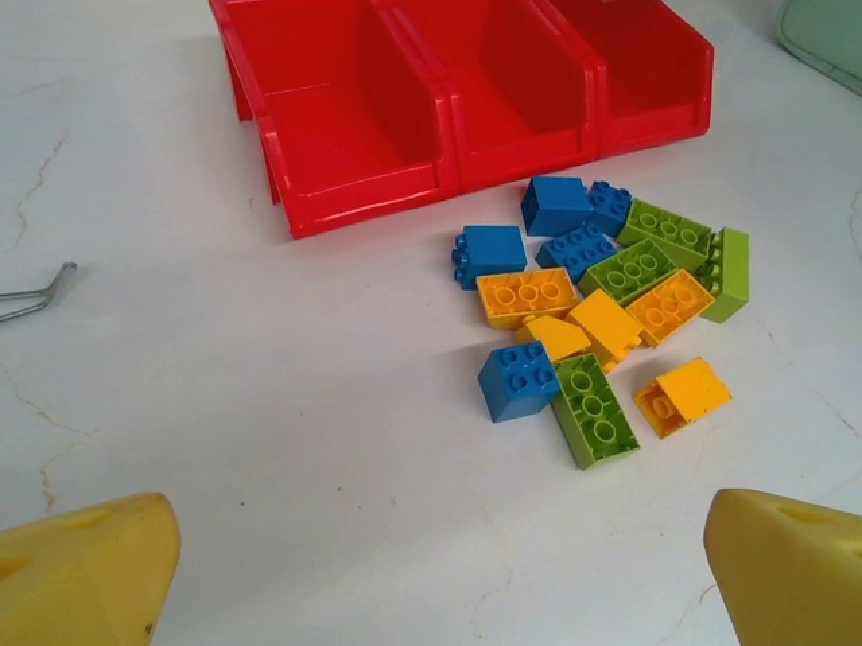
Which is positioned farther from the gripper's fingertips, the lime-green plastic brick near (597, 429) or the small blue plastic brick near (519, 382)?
The lime-green plastic brick.
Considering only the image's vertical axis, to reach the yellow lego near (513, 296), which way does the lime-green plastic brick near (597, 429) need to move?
Up.
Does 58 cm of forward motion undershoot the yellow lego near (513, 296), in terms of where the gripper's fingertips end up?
No.
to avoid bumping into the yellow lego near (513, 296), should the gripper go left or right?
Left.
